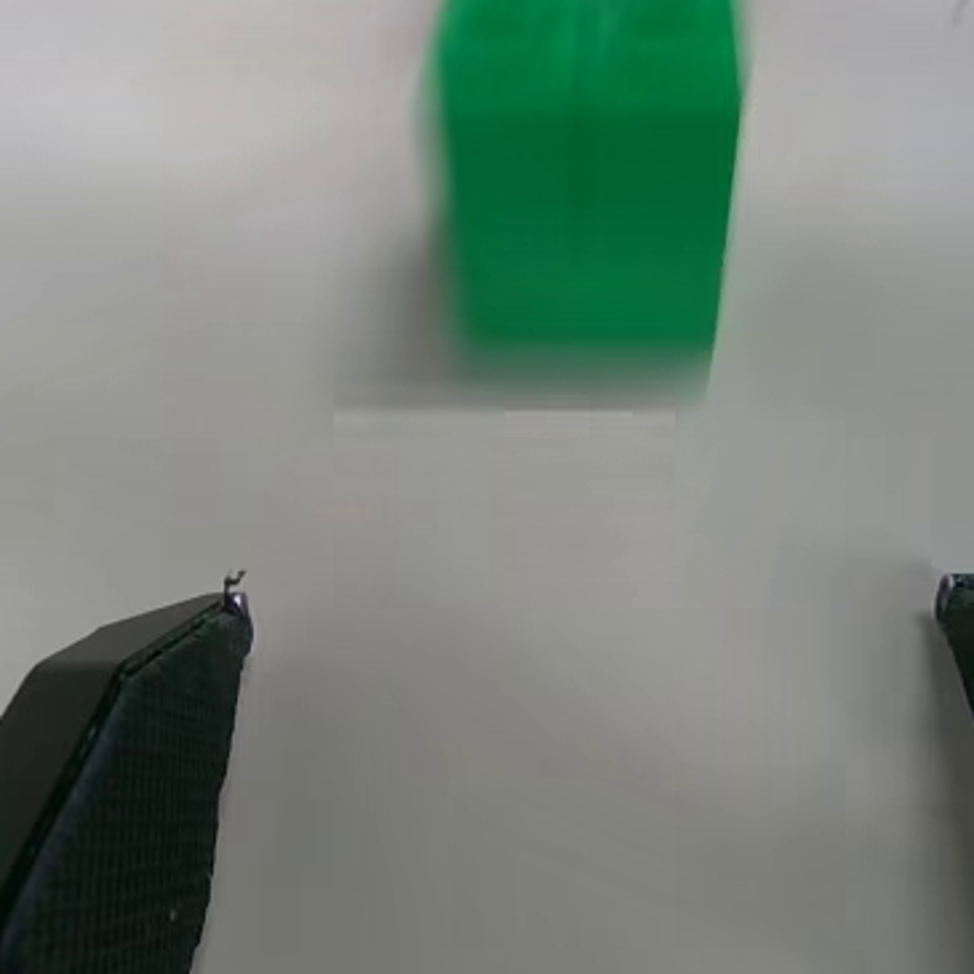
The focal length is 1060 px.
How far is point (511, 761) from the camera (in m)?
0.096
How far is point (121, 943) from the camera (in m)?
0.069
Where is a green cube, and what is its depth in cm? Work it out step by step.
Location: (591, 140)
Edges: (438, 149), (735, 149)
Size in pixels = 735 − 438 = 297 px
Physical size ≈ 3.0 cm
Depth = focal length × physical size / size in pixels = 1060 × 3.0 / 297 = 10.7 cm
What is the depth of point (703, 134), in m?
0.102
